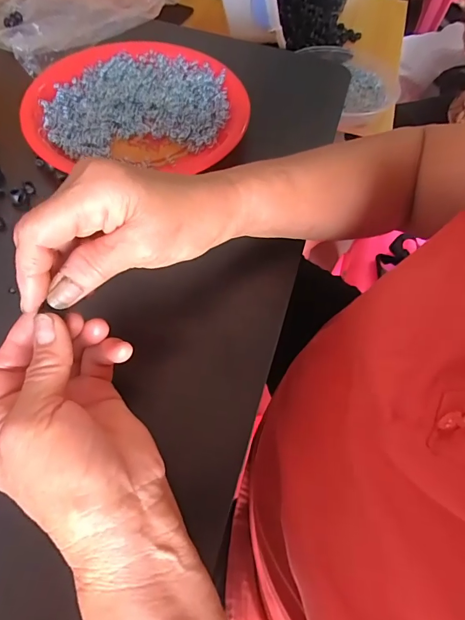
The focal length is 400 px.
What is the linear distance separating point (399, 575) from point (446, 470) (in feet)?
0.161

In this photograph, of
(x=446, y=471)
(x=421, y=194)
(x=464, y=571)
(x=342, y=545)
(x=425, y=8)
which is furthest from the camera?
(x=425, y=8)

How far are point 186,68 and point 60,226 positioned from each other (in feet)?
1.168

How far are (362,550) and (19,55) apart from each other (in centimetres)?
54.3

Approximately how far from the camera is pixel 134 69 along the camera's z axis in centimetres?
44.0

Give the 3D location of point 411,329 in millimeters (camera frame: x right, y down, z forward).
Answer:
(108, 9, 251)

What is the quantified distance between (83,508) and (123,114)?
376 millimetres

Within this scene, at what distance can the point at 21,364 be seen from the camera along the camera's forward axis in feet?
0.760

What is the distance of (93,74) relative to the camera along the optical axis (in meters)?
0.432

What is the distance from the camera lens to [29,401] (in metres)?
0.194

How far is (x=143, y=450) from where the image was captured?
0.215 meters

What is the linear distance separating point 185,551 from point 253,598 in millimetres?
241

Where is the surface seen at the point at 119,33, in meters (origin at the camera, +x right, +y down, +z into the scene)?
(-0.148, -0.360, 0.480)

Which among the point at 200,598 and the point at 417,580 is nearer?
the point at 417,580

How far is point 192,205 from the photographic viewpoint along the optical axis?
218 mm

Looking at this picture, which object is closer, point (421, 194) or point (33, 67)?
point (421, 194)

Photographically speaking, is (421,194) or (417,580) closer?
(417,580)

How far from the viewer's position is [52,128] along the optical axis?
390mm

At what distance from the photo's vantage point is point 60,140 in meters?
0.380

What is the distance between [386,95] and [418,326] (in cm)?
73.2

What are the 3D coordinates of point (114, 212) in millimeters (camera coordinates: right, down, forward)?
(-61, -52, 197)

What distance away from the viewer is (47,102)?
0.397 meters

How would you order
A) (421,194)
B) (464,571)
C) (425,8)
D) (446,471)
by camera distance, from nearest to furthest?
1. (464,571)
2. (446,471)
3. (421,194)
4. (425,8)
